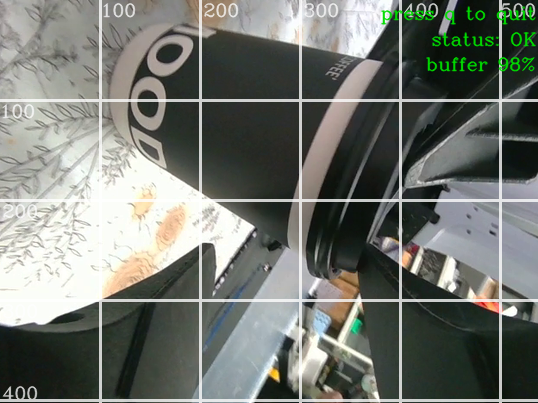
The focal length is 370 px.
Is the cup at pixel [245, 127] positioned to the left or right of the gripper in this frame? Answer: Left.
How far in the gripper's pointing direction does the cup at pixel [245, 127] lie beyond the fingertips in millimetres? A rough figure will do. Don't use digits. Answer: Eleven millimetres.
